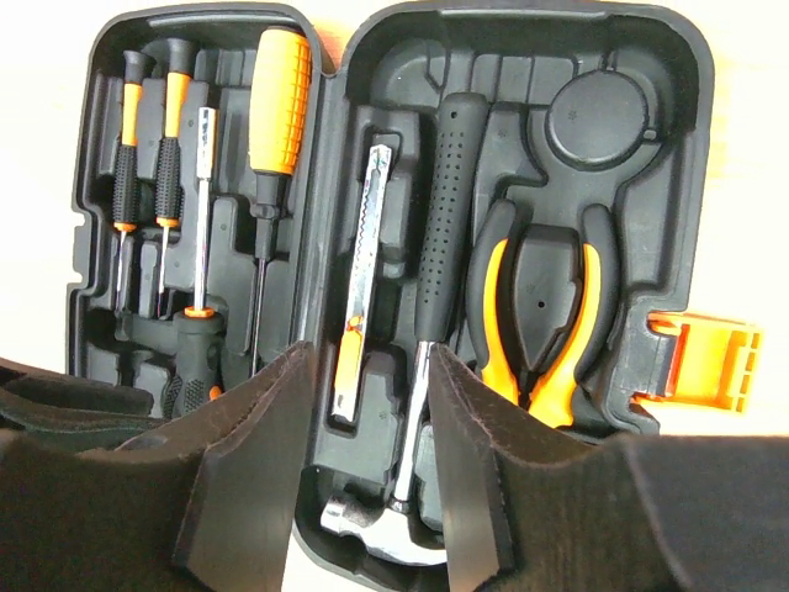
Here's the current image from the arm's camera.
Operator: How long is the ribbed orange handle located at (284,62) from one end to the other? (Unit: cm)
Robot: Roughly 6.3 centimeters
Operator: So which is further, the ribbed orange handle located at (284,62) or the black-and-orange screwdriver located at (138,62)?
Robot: The black-and-orange screwdriver
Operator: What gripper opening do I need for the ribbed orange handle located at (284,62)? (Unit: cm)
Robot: Roughly 2.6 centimeters
